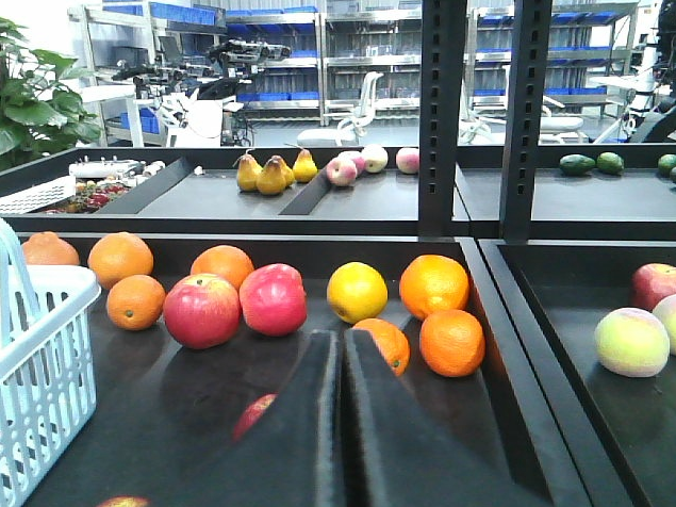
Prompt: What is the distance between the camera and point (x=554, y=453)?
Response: I'd estimate 40 cm.

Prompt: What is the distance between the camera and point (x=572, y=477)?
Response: I'd estimate 38 cm.

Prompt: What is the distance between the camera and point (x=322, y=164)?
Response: I'd estimate 156 cm.

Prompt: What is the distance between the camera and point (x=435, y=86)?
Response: I'd estimate 77 cm.

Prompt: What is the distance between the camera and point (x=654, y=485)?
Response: I'd estimate 45 cm.

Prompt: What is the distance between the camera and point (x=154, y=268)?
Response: I'd estimate 90 cm.

